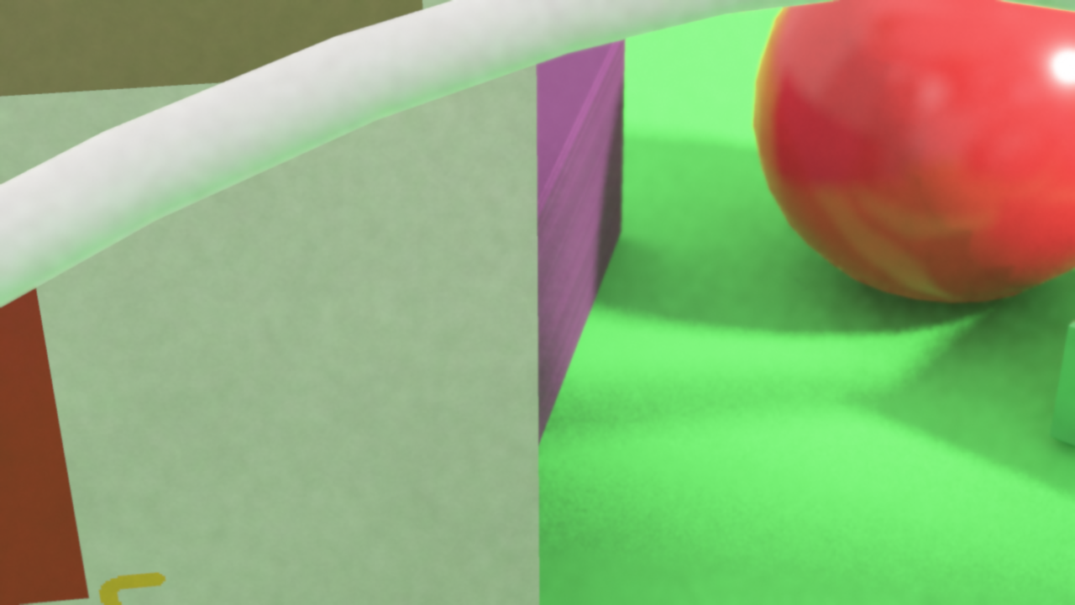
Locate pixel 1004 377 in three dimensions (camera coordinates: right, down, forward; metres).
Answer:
(0.092, 0.015, 0.370)

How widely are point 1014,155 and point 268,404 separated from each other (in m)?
0.163

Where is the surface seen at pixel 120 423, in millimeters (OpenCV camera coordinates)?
(-55, 16, 249)

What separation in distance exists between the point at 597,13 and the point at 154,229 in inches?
3.11

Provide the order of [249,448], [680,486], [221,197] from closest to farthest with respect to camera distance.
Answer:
[221,197]
[249,448]
[680,486]

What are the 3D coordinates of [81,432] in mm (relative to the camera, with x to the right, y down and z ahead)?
(-60, 17, 249)

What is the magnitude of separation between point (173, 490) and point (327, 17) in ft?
0.237

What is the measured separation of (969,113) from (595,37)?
18.1cm

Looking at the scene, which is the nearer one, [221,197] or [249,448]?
[221,197]

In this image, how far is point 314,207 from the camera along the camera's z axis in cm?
23.6

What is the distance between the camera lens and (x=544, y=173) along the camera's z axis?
1.104ft

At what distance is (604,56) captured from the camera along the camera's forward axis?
378mm

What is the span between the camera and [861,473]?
1.129 feet

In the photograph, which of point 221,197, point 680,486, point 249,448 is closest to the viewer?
point 221,197

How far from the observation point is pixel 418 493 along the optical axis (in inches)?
10.32

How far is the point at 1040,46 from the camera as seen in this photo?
34.8 centimetres

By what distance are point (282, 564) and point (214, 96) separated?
12.4cm

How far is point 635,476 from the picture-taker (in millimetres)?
344

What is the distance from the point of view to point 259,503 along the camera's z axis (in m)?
0.259

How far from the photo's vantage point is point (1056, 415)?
0.347 meters

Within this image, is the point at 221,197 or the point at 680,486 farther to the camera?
the point at 680,486

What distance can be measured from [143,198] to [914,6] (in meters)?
0.234
